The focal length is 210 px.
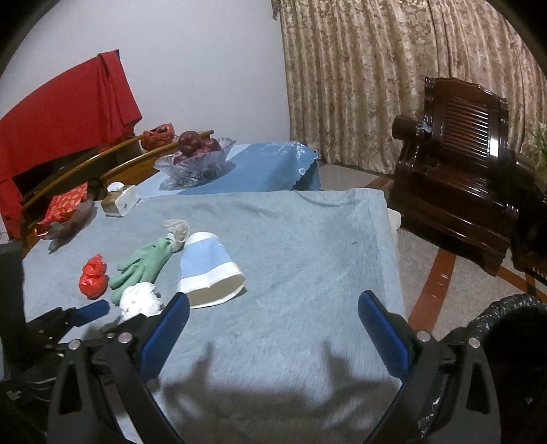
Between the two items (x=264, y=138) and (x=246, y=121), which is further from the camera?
(x=264, y=138)

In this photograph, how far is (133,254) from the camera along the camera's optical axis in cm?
28.3

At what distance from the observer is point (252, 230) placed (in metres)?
0.317

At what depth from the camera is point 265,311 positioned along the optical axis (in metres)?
0.204

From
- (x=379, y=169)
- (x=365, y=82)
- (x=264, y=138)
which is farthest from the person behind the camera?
(x=264, y=138)

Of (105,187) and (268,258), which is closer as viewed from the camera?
(268,258)

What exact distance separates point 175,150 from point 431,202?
61.31 inches

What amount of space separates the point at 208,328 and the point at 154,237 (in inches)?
9.64

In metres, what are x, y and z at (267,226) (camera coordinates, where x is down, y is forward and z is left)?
(-0.010, 0.321, 0.010)

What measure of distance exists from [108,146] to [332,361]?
139.2 centimetres

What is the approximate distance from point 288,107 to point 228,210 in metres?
2.360

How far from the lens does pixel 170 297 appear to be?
0.753 feet

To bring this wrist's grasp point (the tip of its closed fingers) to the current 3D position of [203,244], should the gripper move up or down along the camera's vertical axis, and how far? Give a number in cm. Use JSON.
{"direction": "up", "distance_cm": 2.4}

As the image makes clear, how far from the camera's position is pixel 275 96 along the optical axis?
78.94 inches

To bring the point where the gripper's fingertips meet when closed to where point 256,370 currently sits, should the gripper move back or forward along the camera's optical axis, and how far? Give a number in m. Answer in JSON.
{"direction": "forward", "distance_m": 0.023}

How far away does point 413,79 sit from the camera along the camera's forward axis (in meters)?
1.063

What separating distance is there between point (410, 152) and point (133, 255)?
124.6 centimetres

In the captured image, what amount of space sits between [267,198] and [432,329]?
768mm

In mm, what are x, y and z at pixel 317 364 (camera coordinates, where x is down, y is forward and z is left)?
(110, 148, -36)

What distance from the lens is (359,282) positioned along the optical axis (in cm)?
19.7

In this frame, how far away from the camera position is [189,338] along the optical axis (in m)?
0.182

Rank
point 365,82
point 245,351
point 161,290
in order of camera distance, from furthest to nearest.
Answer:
point 365,82
point 161,290
point 245,351

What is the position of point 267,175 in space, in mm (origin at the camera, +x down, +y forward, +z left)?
(-156, 555, 16)

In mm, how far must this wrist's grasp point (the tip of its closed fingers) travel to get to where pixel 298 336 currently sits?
77

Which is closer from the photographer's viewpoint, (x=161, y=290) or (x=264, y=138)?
(x=161, y=290)

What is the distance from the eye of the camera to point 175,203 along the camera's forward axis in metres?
0.433

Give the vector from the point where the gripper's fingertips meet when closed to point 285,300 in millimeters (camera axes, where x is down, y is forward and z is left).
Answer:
(34, 81, -11)
